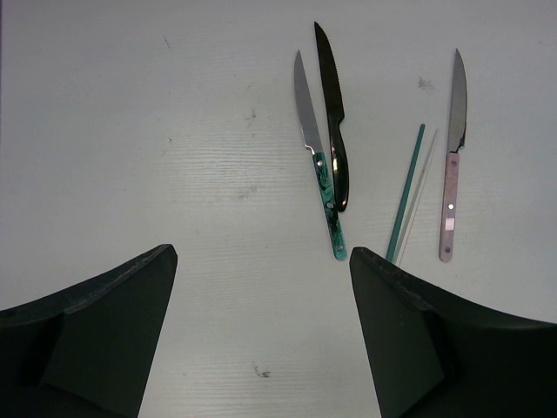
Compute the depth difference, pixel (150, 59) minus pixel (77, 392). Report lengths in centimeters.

Subtracting the depth of pixel (77, 392) from that of pixel (150, 59) gives 30.4 centimeters.

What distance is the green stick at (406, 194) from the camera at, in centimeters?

The green stick at (406, 194) lies at roughly 36.0 centimeters from the camera.

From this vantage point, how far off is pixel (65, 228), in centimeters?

Pixel (65, 228) lies at roughly 36.4 centimeters from the camera.

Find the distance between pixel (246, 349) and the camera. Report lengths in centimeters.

From where the picture was taken, pixel (246, 349) is about 34.8 centimeters away.

